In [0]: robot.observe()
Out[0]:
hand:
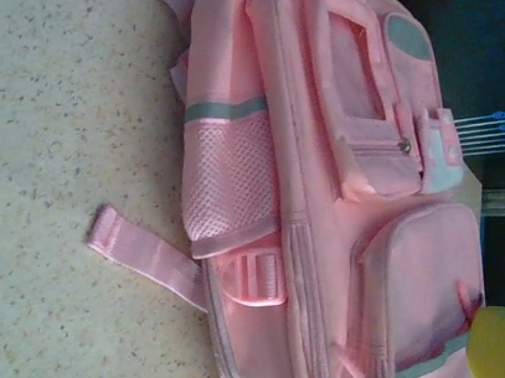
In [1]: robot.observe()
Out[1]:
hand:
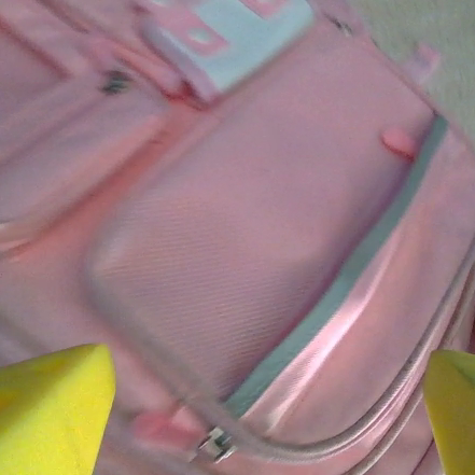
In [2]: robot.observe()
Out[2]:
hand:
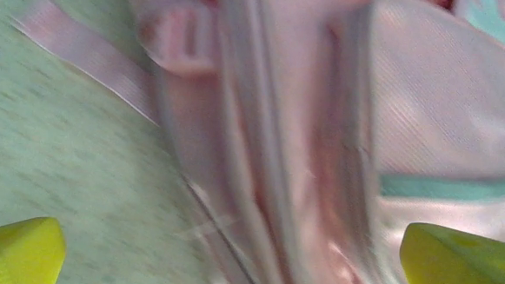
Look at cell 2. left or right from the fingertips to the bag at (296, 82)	Right
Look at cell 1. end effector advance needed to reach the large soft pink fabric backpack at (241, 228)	0.102 m
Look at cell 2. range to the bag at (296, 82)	0.145 m
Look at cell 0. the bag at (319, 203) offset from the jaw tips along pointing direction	0.176 m
